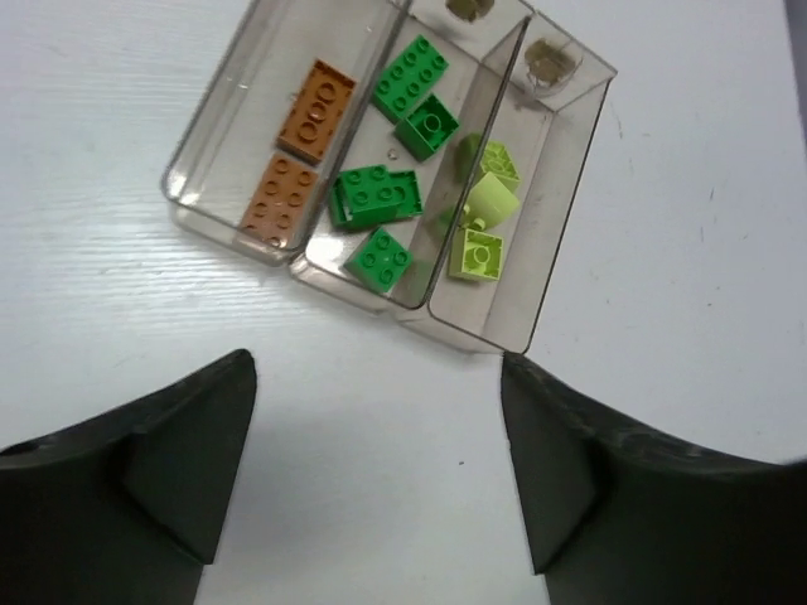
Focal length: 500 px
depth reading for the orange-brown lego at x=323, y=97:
33.1 cm
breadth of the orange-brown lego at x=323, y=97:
3.1 cm
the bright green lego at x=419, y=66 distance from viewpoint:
35.9 cm
